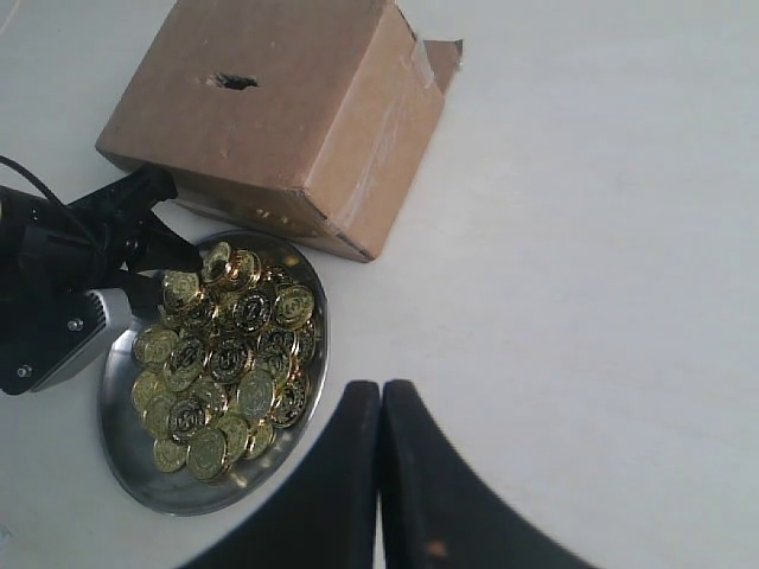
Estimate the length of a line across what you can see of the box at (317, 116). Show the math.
True size ~ 21.7 cm
Edges: (151, 45), (419, 160)
Size in the image = sqrt((419 - 151)**2 + (160 - 45)**2) = 292 px
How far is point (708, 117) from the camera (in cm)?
35.8
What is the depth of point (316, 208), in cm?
34.1
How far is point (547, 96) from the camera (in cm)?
41.2
